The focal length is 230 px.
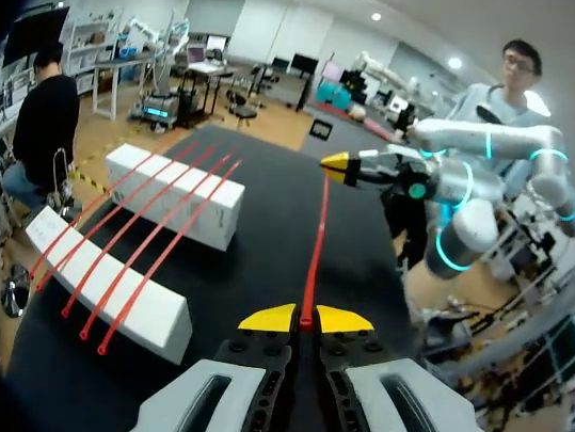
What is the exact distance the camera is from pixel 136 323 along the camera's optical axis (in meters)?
0.162

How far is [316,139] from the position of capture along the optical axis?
1.746 metres

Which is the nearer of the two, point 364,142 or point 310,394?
point 310,394

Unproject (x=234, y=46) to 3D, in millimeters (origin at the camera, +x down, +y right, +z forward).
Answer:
(-4019, -1393, 4191)

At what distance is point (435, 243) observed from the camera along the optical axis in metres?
0.383

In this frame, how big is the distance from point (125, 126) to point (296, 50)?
376.2 centimetres

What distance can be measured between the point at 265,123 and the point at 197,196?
3286mm

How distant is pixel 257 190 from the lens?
0.563 m

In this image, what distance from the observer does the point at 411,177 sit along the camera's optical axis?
0.332 metres

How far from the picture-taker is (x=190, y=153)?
1.974 ft

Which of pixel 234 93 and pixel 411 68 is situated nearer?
pixel 234 93

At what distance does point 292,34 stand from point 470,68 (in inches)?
145.17

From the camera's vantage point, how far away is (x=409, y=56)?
10.667ft

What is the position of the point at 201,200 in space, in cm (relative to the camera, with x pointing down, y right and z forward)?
(-2.3, -13.2, 32.7)

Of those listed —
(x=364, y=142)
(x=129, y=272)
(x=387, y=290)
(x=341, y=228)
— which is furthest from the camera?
(x=364, y=142)

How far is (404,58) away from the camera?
3.312 meters

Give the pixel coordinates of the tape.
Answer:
(318, 242)

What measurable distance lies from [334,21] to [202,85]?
9.963 feet
